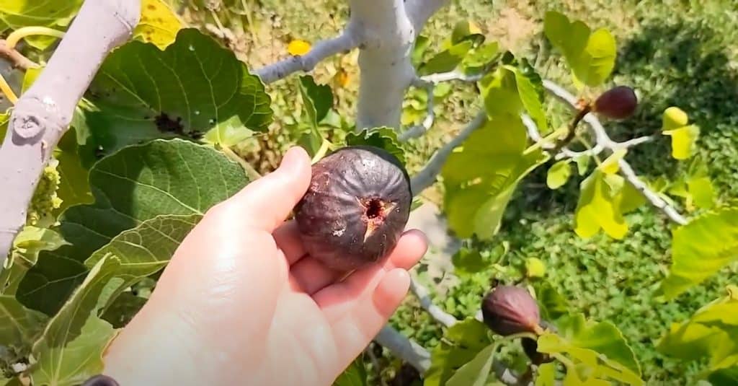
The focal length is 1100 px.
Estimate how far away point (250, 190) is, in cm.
55.8
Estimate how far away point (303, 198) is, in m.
0.574
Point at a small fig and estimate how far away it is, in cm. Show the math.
Position in the image: (354, 208)
Edge pixels: (324, 264), (383, 150)
Apparent size = sqrt((383 - 324)^2 + (264 - 150)^2) = 128 px
True size: about 6.5 cm
Distance = focal length * true size / apparent size = 1100 * 6.5 / 128 = 55.9 cm
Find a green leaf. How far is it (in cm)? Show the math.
Position in the image: (130, 206)
Edge pixels: (18, 293), (212, 148)
Apparent size = sqrt((212 - 18)^2 + (293 - 148)^2) = 242 px
True size: about 12.1 cm
Distance = focal length * true size / apparent size = 1100 * 12.1 / 242 = 55.0 cm
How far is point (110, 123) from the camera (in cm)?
58.6
